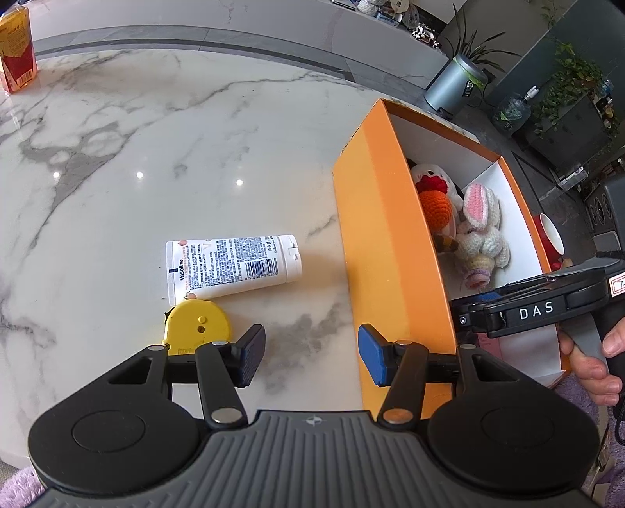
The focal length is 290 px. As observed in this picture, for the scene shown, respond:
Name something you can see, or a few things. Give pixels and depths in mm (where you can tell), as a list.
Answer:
- marble table [156,156]: 262 mm
- orange carton [18,47]
- white tube [234,266]: 227 mm
- orange box [387,250]: 228 mm
- yellow tape measure [197,326]: 199 mm

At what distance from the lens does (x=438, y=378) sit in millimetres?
91

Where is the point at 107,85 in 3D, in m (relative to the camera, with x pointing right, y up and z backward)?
(-0.287, 0.245, -0.274)

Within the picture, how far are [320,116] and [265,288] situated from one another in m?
0.273

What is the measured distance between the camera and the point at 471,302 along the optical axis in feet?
0.592

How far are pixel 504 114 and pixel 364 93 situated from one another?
2279 millimetres

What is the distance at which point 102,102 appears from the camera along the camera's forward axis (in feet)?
0.857

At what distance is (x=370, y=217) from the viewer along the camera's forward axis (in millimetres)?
254

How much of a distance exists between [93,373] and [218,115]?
1.022 feet

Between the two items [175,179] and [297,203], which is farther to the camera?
[297,203]

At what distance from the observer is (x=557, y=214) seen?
1.881 m

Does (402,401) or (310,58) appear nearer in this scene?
(402,401)

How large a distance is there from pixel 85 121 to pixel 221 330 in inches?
12.10

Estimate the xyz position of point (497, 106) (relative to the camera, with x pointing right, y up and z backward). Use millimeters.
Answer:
(1636, 1370, -1936)

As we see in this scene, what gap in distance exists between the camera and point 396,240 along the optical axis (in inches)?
8.55

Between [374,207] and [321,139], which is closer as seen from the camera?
[374,207]

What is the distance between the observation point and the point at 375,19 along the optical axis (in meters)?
1.180

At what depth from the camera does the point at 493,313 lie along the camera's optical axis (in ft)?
0.510
